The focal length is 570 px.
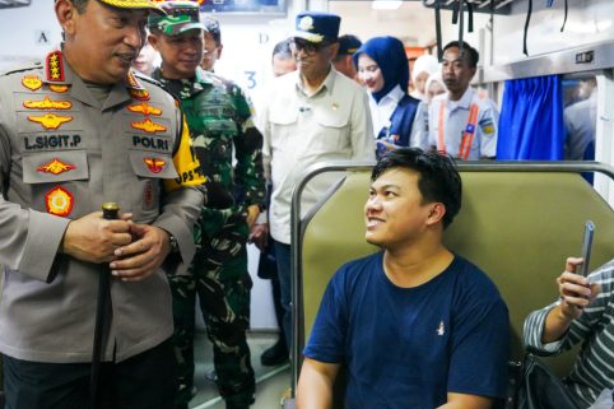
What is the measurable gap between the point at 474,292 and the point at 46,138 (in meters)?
1.34

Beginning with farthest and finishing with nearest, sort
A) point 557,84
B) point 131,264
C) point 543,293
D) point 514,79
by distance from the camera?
point 514,79 → point 557,84 → point 543,293 → point 131,264

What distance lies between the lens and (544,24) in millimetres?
3900

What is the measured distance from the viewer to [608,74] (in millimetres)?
3006

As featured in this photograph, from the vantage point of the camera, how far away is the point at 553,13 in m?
3.74

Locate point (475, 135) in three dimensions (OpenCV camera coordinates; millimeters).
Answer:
(1247, -512, 4203)

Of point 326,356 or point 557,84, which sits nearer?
point 326,356

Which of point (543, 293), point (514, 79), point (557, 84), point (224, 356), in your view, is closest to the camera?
point (543, 293)

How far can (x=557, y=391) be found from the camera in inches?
62.6

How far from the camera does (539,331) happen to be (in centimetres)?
179

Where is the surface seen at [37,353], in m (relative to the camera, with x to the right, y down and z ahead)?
(-0.76, 0.42, 1.63)

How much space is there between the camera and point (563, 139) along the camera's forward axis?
3.83 m

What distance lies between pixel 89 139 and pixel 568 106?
11.1ft

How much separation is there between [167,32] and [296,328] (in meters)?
1.45

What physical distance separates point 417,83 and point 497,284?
4.27 meters

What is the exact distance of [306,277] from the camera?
2044mm

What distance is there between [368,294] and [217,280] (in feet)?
3.74

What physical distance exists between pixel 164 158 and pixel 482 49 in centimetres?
436

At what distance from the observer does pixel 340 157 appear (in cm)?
321

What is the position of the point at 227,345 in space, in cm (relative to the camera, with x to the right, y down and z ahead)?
(-39, 69, 285)

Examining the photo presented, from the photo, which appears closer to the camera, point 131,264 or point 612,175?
point 131,264

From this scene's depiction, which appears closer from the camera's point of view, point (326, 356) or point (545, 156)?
point (326, 356)

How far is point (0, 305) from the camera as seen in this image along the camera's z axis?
1.72 m
